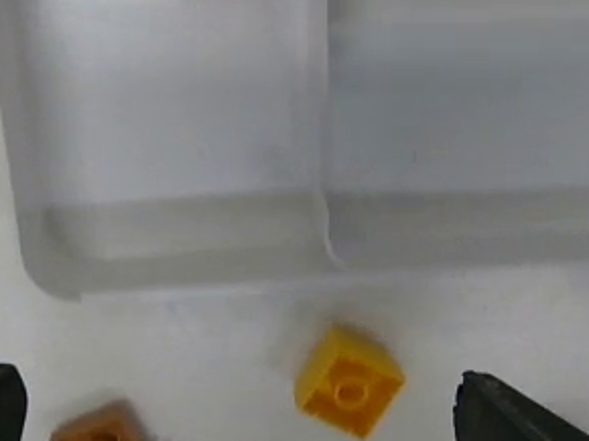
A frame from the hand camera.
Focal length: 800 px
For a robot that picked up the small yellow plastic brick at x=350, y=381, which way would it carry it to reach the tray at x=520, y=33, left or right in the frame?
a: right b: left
a

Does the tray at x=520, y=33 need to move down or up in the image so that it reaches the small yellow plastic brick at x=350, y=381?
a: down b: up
a

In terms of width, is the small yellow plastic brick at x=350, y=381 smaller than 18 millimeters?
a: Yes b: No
b

